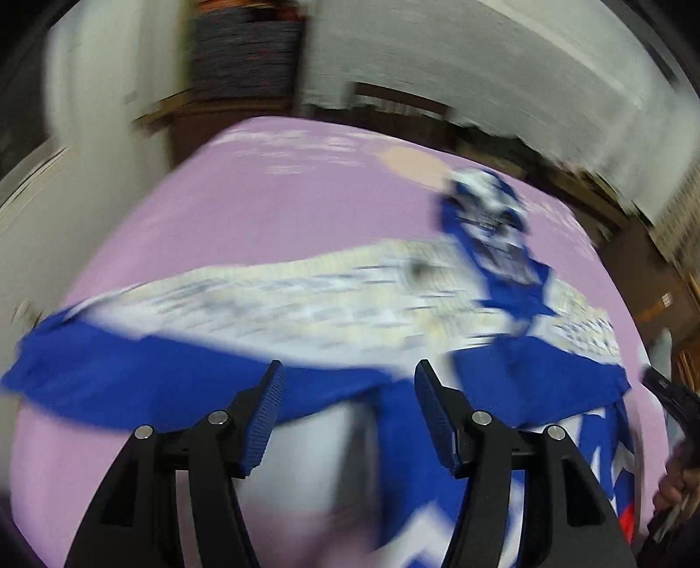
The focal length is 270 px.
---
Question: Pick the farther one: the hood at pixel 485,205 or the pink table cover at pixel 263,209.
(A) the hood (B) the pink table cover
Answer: (A) the hood

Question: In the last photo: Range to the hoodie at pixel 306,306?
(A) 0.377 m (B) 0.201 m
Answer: (B) 0.201 m

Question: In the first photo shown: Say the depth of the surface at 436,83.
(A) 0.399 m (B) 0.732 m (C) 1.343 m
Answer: (B) 0.732 m

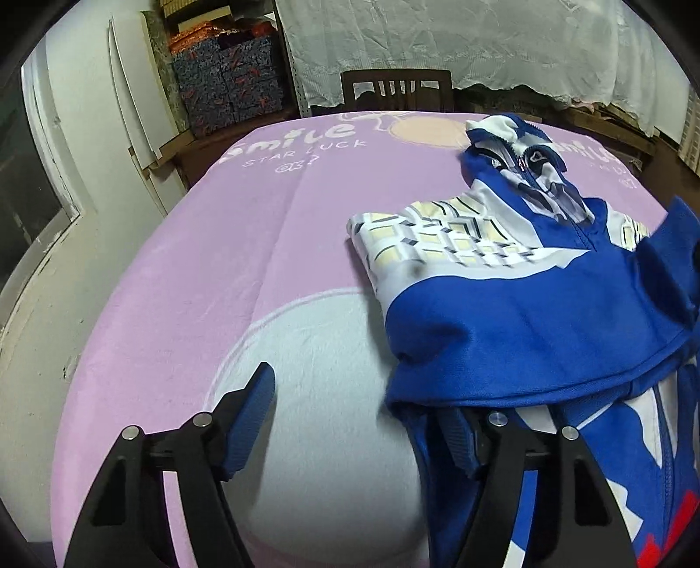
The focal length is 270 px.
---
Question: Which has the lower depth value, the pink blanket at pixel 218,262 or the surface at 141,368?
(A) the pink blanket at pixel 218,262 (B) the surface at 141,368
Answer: (B) the surface at 141,368

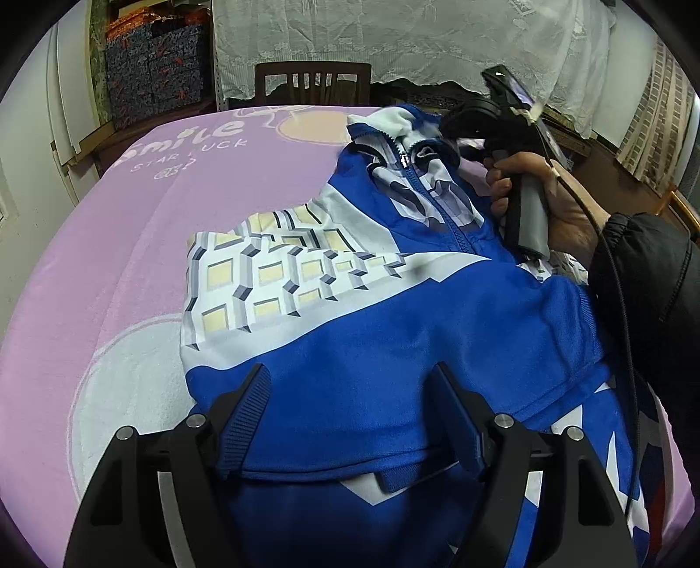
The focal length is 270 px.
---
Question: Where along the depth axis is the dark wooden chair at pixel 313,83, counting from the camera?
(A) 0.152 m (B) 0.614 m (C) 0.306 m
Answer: (B) 0.614 m

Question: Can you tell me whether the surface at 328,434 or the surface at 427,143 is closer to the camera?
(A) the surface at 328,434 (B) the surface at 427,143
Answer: (A) the surface at 328,434

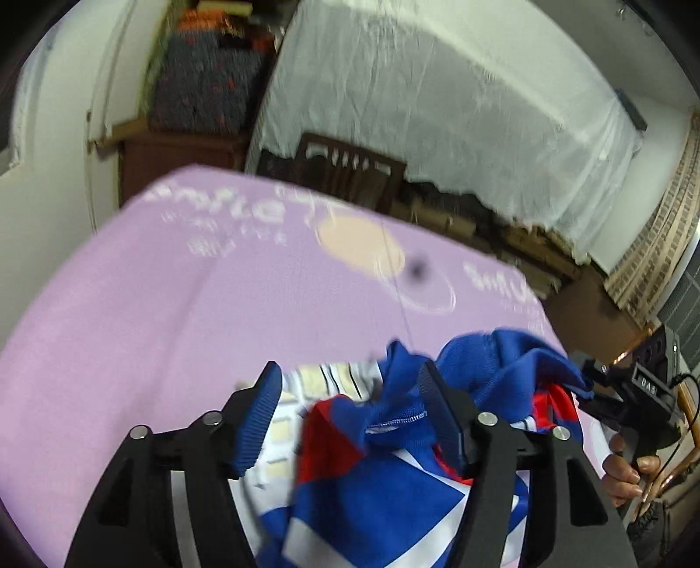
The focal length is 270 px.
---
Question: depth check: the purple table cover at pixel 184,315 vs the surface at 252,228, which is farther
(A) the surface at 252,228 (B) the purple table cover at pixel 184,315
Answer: (A) the surface at 252,228

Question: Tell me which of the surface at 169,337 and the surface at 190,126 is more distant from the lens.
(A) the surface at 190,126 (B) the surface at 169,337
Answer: (A) the surface at 190,126

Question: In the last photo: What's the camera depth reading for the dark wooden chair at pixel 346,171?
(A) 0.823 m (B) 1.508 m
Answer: (A) 0.823 m

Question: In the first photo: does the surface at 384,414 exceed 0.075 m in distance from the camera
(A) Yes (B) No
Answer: (A) Yes

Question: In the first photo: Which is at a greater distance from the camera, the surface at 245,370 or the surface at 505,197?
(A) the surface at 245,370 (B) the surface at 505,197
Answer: (B) the surface at 505,197

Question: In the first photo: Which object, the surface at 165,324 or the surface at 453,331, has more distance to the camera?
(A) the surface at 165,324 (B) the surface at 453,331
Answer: (B) the surface at 453,331

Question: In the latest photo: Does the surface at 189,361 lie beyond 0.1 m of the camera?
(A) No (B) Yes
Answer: (B) Yes

